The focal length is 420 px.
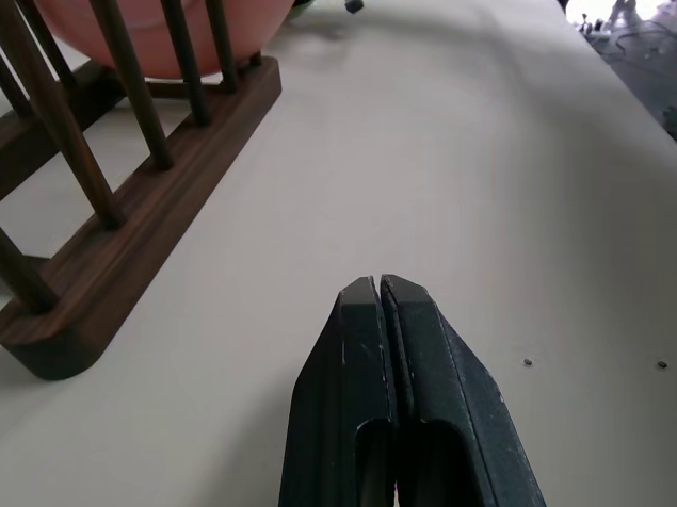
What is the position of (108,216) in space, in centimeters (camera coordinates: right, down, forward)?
(-8.0, -1.3, 14.6)

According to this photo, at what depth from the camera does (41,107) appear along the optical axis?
11.9 cm

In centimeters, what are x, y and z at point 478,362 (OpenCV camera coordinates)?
(2.3, 1.8, 6.9)

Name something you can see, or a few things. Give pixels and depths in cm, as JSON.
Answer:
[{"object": "rack", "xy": [136, 210], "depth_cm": 15.7}]

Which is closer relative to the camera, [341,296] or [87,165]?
[341,296]

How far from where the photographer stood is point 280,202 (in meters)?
0.186

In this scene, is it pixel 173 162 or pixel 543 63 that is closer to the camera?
pixel 173 162

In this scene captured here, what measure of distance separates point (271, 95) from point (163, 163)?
0.102 m

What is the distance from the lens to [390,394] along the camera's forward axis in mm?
63

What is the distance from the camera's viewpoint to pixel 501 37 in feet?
1.051

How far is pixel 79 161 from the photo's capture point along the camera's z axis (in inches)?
5.18

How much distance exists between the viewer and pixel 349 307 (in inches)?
3.07

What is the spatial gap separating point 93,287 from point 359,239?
94mm

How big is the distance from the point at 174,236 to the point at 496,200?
13.4cm

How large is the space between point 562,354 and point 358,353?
88mm

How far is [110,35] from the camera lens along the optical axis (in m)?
0.143

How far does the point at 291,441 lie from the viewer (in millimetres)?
60
